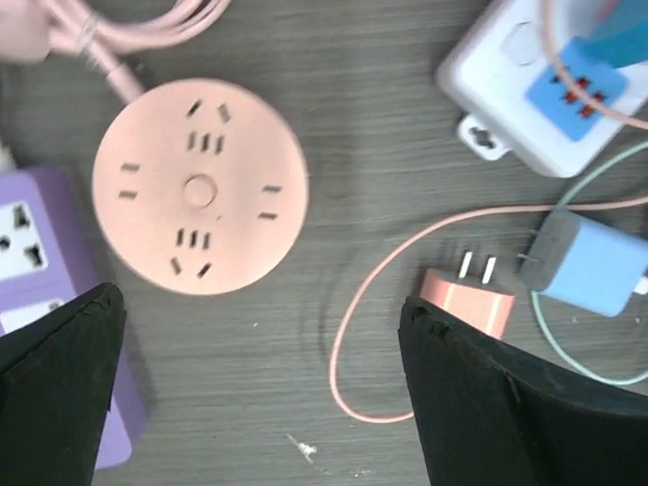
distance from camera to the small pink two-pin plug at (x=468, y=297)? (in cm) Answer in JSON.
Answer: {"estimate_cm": 26.1}
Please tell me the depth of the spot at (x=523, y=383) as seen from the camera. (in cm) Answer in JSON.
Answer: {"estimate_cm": 8.6}
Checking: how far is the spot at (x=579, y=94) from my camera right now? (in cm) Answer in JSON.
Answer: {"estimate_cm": 23.6}
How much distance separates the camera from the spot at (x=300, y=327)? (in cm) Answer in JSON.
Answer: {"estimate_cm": 28.5}
